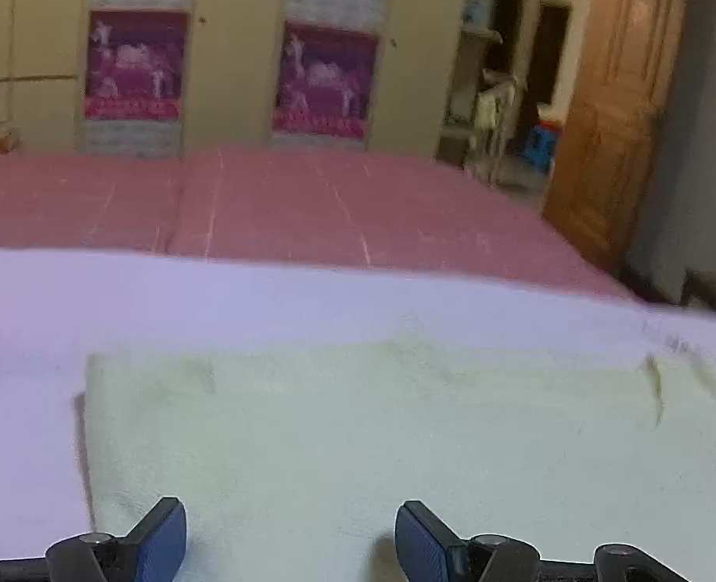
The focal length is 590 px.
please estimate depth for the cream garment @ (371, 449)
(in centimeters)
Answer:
roughly 17.8 centimeters
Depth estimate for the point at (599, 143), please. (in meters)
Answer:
roughly 3.118 meters
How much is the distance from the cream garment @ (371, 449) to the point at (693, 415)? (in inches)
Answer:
roughly 6.3 inches
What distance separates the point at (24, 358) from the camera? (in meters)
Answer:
roughly 0.188 meters
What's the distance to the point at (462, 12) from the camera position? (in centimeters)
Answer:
roughly 236.0 centimeters
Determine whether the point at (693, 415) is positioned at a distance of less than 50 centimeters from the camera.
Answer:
yes
